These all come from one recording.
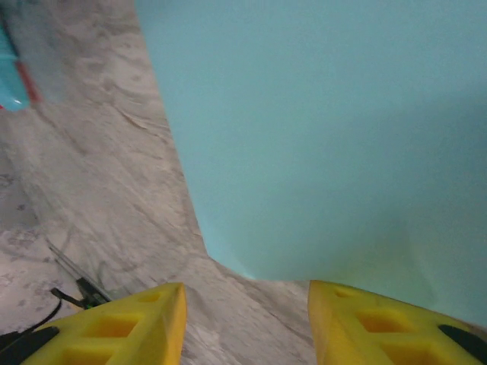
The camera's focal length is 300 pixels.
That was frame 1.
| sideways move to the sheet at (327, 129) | 2 centimetres right |
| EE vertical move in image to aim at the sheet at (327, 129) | Up |
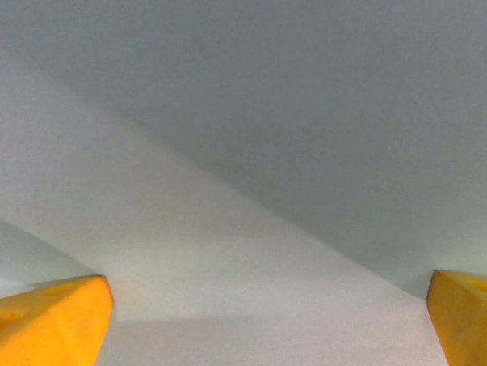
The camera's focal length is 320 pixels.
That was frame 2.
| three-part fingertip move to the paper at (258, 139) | 0 centimetres left, 5 centimetres up, 0 centimetres forward |
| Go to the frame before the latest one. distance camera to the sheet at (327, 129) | 7 centimetres |
